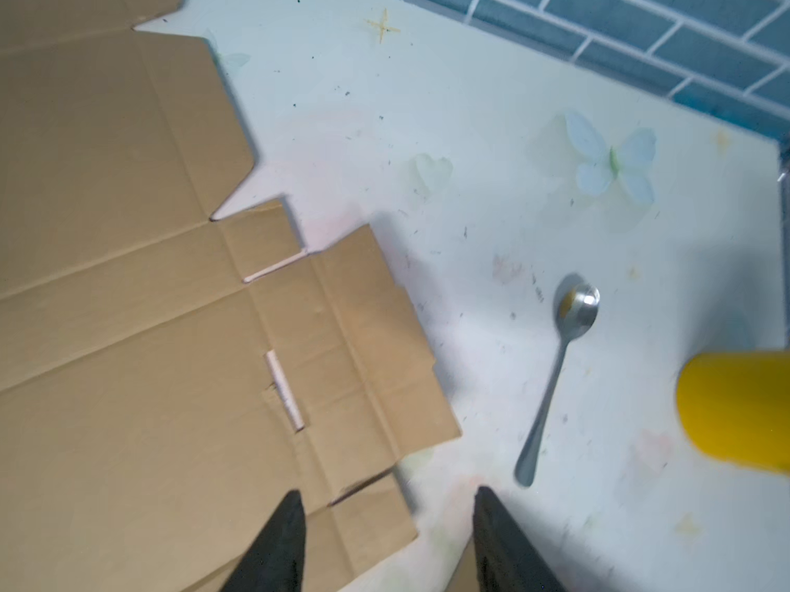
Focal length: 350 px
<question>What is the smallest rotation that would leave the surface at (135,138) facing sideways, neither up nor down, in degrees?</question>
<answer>89 degrees</answer>
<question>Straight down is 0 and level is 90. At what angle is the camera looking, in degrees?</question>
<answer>17 degrees</answer>
